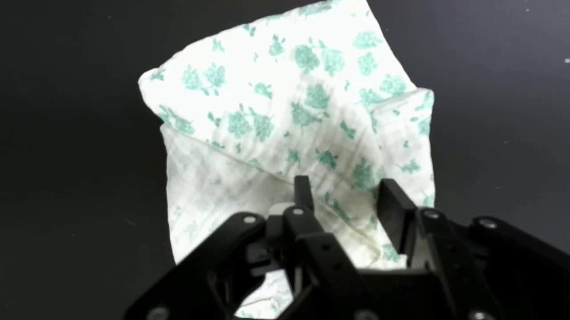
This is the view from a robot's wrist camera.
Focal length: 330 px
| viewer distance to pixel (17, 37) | 22 cm |
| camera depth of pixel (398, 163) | 17 cm |
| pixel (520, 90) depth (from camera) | 19 cm |
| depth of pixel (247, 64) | 18 cm |
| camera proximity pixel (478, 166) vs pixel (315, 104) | pixel (315, 104) |
